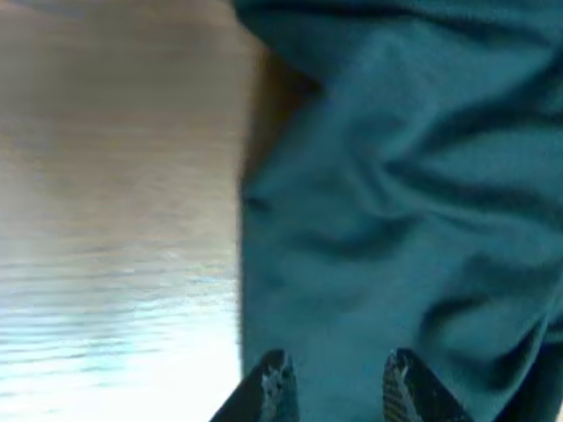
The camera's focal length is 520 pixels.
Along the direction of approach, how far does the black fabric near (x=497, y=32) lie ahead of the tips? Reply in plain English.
In the pointing direction, the distance still to close between the jaws and the black fabric near (x=497, y=32) is 17.4 cm.
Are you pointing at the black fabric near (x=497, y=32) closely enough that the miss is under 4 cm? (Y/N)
N
